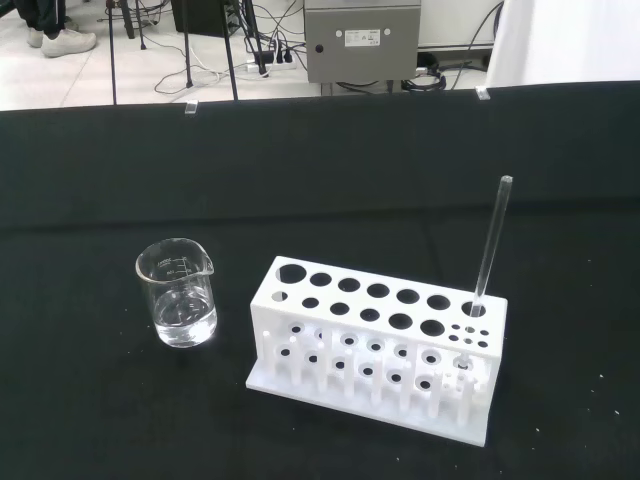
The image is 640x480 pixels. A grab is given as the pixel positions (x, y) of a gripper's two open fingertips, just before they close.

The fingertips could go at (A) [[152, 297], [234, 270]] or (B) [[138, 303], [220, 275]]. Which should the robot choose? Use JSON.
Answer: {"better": "B", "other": "finger_hits_object"}

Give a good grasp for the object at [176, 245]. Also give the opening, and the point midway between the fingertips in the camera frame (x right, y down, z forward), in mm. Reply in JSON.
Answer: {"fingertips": [[131, 291], [220, 268]], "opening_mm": 90, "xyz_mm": [-149, 40, 623]}

